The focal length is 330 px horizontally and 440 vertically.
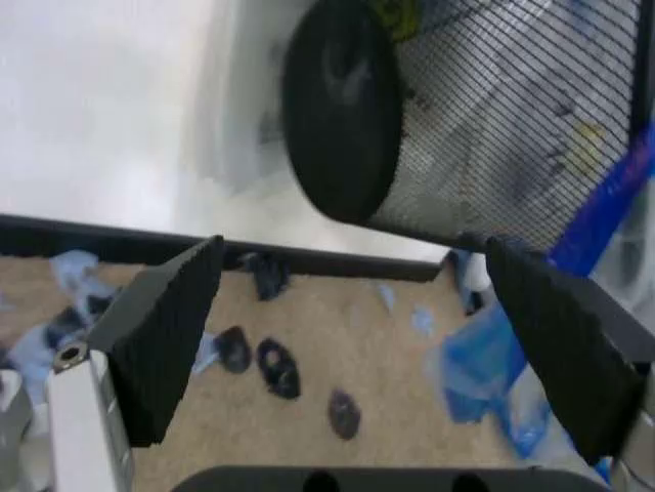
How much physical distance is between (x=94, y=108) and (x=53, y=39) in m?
0.058

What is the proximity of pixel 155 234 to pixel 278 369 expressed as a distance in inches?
9.51

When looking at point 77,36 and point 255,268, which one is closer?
point 77,36

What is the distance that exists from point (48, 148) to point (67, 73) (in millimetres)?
77

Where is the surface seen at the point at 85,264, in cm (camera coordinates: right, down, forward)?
(-32.4, 1.6, 44.5)

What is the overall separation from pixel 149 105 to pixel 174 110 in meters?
0.026

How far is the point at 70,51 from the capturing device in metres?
0.321

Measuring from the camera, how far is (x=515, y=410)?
27.99 inches

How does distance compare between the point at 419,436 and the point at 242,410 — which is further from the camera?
the point at 419,436

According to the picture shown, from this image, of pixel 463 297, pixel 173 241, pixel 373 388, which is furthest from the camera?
pixel 463 297

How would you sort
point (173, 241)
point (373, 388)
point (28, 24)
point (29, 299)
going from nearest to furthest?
point (28, 24)
point (29, 299)
point (173, 241)
point (373, 388)

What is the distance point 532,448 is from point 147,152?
0.788 metres

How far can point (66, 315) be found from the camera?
415 millimetres

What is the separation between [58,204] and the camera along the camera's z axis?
0.408 meters

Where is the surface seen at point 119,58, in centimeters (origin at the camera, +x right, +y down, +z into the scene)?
(-21.2, -14.7, 33.8)

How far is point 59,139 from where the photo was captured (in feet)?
1.197

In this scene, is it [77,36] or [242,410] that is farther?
[242,410]

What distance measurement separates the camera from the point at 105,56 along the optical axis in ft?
1.095

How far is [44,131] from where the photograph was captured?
0.354 m

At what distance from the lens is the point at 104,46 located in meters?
0.328

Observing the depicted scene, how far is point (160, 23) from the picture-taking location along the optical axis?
33.2cm

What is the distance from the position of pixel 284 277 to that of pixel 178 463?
28.1 cm

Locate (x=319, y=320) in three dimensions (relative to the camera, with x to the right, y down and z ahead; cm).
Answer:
(-1.0, 9.9, 62.2)
